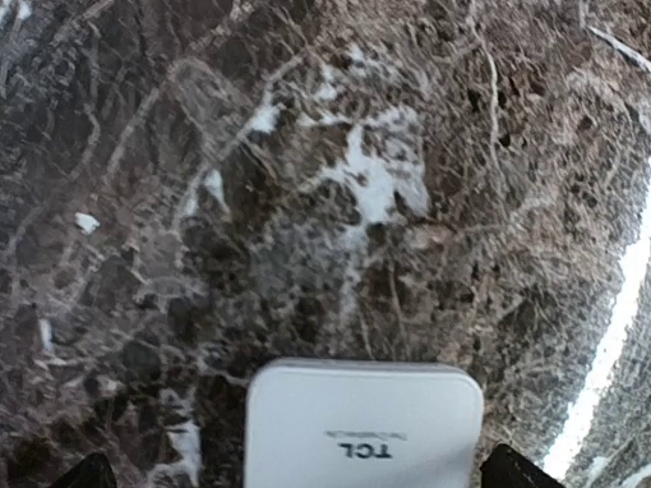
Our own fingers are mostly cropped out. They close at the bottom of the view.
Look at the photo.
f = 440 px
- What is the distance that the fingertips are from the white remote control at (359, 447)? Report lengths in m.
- 0.016 m.
